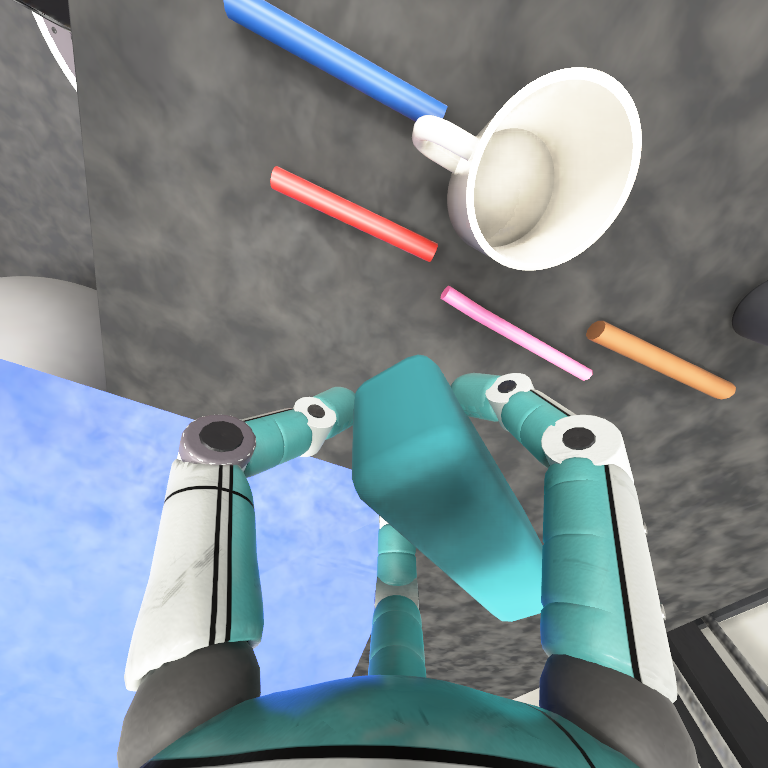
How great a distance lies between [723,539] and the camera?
45.2cm

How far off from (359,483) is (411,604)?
0.06 meters

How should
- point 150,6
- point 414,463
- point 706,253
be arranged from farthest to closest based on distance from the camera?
point 706,253, point 150,6, point 414,463

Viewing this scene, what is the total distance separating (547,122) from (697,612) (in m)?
0.90

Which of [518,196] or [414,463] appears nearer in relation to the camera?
[414,463]

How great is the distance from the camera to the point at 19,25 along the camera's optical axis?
0.69 metres

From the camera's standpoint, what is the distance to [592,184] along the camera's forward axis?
18.3 centimetres

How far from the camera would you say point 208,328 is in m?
0.30

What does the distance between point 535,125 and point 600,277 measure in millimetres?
140

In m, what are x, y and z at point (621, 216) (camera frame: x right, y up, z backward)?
(0.197, 0.139, -0.240)

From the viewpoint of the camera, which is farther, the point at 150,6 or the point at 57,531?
the point at 57,531

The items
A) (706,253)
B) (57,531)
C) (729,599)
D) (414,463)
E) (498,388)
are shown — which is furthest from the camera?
(729,599)

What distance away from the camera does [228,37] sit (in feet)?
0.64

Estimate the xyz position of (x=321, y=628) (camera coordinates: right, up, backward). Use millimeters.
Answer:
(-95, -372, -439)

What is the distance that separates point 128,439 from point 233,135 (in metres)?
0.36

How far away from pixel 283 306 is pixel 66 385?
29.3 centimetres

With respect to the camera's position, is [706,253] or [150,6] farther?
[706,253]

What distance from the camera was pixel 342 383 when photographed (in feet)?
1.09

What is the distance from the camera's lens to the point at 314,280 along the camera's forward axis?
27.4 centimetres

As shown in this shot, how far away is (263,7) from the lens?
7.00 inches

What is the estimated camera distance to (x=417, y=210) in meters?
0.24

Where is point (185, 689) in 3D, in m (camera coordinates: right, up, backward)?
(-0.025, -0.038, -0.036)

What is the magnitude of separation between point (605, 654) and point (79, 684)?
707 mm
